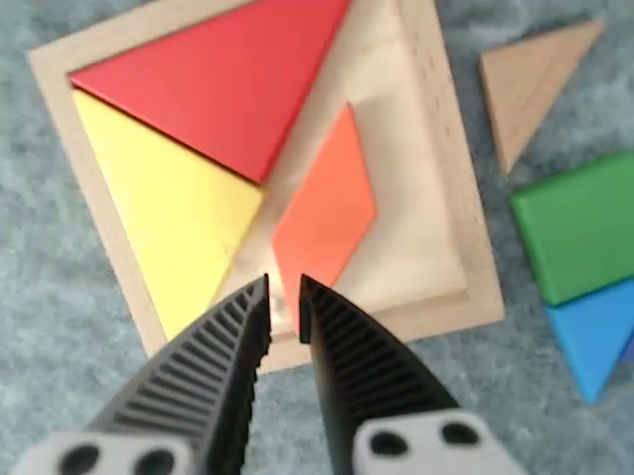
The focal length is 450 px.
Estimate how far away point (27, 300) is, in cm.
16.8
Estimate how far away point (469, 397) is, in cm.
15.8
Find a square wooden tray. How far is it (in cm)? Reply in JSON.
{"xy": [442, 148], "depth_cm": 13.5}
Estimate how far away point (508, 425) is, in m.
0.159
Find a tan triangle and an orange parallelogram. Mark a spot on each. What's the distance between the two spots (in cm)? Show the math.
Tan triangle: pixel (531, 84), depth ≈ 12.8 cm
Orange parallelogram: pixel (330, 193), depth ≈ 14.2 cm
Gap in the image plane ≈ 6.4 cm
Depth gap = 14.2 − 12.8 = 1.4 cm
Straight-line distance = √(gap in the image plane² + depth gap²) = √(6.4² + 1.4²) = 6.6 cm
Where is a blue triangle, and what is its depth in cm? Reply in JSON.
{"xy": [589, 332], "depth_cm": 13.9}
